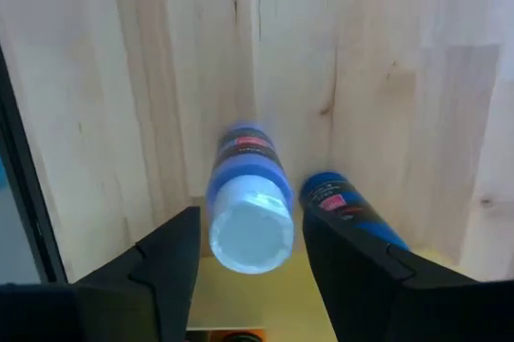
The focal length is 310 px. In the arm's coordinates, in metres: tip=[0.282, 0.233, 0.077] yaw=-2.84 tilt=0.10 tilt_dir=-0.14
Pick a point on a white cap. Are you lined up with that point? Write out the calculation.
White cap: pixel (251, 227)
Spot straight below the gripper: (259, 220)
Offset right in the picture ≈ -0.002 m
Offset up in the picture ≈ 0.006 m (as if seen from straight overhead; perspective puts the point's pixel below the landing spot)
Picture right, in the arm's axes = (cos(yaw), sin(yaw)) = (cos(-2.84), sin(-2.84)) = (-0.955, -0.297)
Picture up, in the arm's axes = (-sin(yaw), cos(yaw)) = (0.297, -0.955)
Move = offset right × picture right + offset up × picture up = -0.002 × (-0.955, -0.297) + 0.006 × (0.297, -0.955) = (0.004, -0.005) m
New position = tip + move = (0.282, 0.233) + (0.004, -0.005) = (0.286, 0.228) m
Length of the move = √(0.004² + (-0.005)²) = 0.006 m
Lined up (within 0.02 m)? 0.006 < 0.02, so yes
